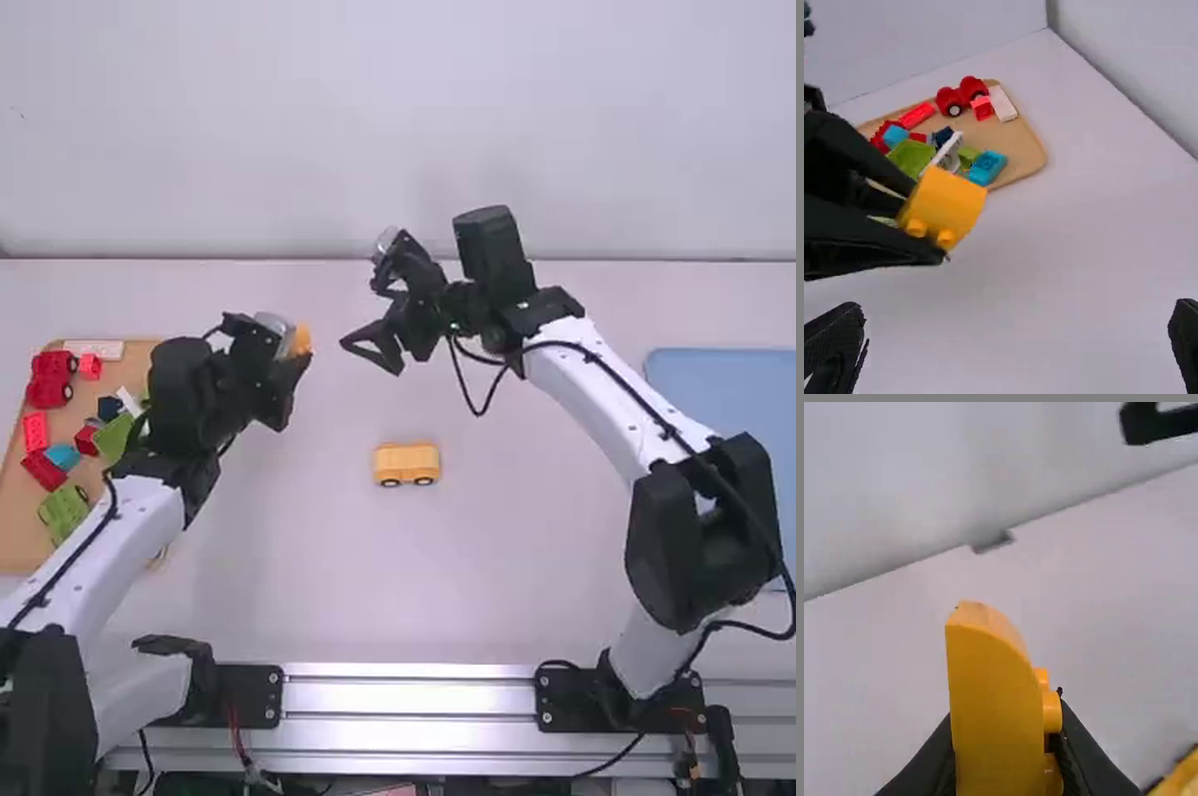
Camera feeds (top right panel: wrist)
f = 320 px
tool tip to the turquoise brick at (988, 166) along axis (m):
0.37
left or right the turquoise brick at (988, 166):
left
